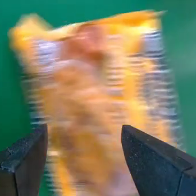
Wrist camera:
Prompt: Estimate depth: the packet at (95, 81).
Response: approximately 4.3 inches

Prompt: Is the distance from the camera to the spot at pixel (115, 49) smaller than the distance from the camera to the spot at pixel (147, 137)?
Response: no

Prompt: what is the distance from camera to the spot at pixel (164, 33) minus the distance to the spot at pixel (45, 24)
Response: approximately 3.2 inches

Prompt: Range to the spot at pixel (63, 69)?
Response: approximately 4.1 inches

